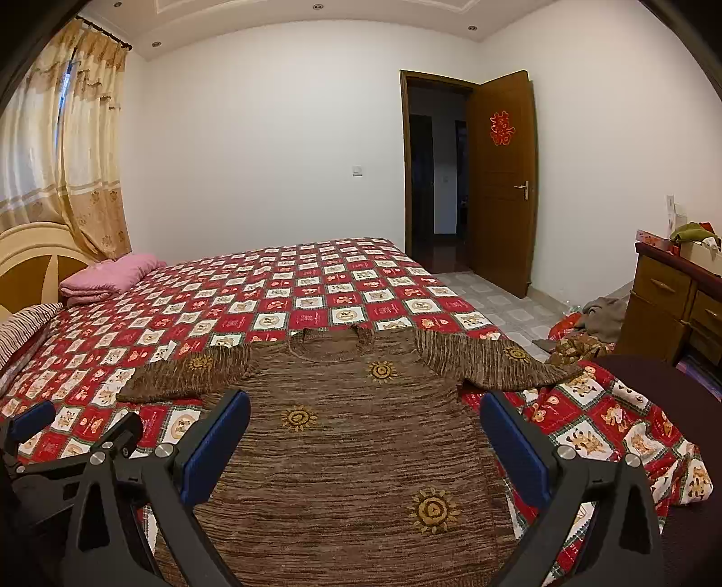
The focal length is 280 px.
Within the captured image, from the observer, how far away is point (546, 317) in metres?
1.88

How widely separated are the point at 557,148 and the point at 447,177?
7.941ft

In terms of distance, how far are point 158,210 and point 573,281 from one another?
339.1 centimetres

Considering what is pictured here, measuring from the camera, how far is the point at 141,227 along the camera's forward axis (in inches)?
67.83

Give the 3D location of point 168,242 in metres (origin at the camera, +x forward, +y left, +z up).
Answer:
(1.925, 1.690, 0.597)

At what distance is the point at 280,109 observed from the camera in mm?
1803

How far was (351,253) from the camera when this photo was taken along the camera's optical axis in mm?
1196

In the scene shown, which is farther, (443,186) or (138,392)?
(443,186)

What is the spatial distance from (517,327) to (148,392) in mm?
2055

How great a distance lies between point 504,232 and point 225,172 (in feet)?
8.29

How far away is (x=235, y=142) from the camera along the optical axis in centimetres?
181.0

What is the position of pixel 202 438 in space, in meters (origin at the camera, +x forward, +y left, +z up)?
(0.077, 0.056, -0.044)

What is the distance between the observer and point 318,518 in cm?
23.5

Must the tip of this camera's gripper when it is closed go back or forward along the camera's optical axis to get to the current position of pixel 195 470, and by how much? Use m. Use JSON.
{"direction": "back", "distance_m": 0.064}

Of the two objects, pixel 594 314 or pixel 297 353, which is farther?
pixel 594 314

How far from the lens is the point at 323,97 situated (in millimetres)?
1852

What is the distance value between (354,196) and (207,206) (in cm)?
127.9

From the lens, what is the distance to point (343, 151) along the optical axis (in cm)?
210.4

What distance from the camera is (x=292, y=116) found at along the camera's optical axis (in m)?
1.86

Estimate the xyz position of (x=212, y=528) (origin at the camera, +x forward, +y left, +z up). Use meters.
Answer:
(0.207, 0.172, -0.246)

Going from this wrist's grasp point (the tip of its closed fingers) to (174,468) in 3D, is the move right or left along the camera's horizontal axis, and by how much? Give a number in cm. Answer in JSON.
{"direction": "left", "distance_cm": 6.0}

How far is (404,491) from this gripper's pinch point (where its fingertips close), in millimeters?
219

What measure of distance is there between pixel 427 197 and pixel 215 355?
12.464 ft

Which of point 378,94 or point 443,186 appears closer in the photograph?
point 378,94

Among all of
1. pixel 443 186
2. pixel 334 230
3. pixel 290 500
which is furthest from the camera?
pixel 443 186

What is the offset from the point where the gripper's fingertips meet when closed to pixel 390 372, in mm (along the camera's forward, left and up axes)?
(334, -44, -68)

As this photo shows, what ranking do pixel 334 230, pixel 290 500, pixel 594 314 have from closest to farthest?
pixel 290 500 → pixel 594 314 → pixel 334 230
